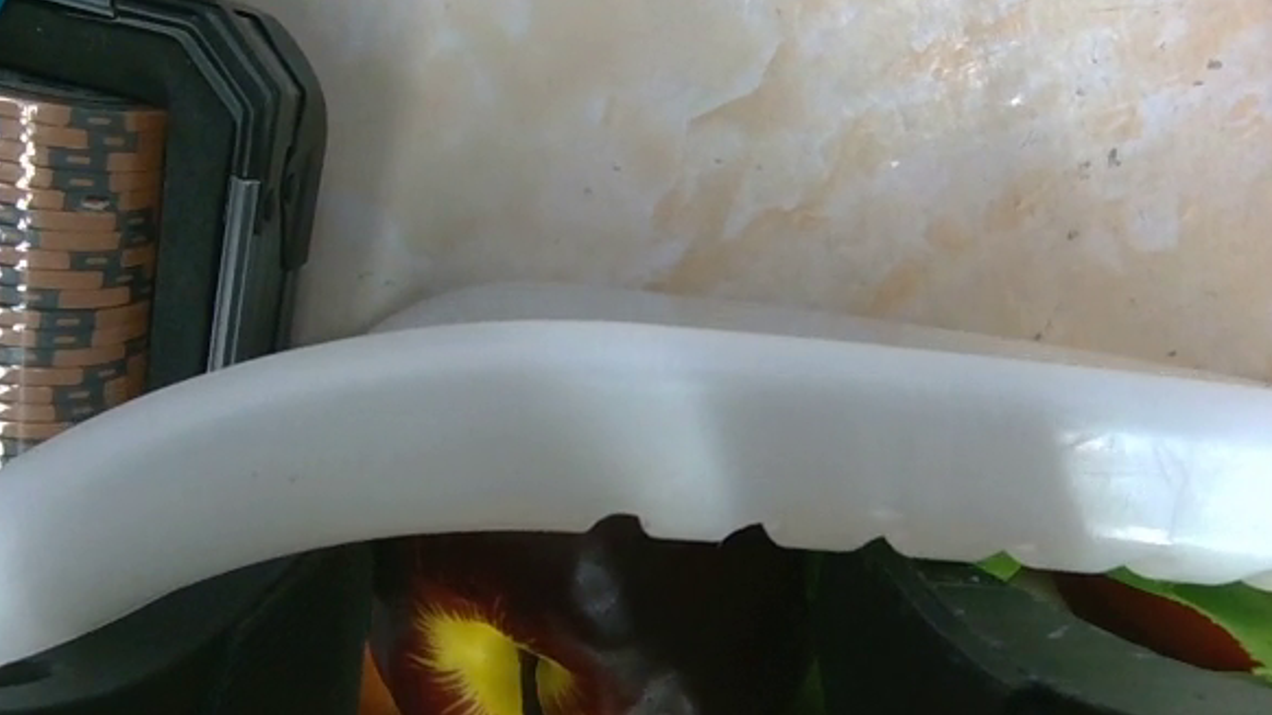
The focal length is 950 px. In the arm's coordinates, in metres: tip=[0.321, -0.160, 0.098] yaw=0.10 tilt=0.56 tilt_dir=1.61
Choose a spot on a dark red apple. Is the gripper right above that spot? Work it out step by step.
Dark red apple: at (593, 657)
Where the gripper would land: (598, 496)
Offset right in the image ≈ -0.001 m
Offset up in the image ≈ -0.013 m
Image right, in the arm's axes = (cos(yaw), sin(yaw)) = (cos(0.10), sin(0.10)) = (0.995, 0.100)
Image up, in the arm's axes = (-sin(yaw), cos(yaw)) = (-0.100, 0.995)
Move = offset right × image right + offset up × image up = -0.001 × (0.995, 0.100) + (-0.013) × (-0.100, 0.995) = (0.000, -0.013) m
New position = tip + move = (0.321, -0.160) + (0.000, -0.013) = (0.321, -0.173) m
Length of the move = √(0.000² + (-0.013)²) = 0.013 m
Lined up (within 0.02 m)? 0.013 < 0.02, so yes
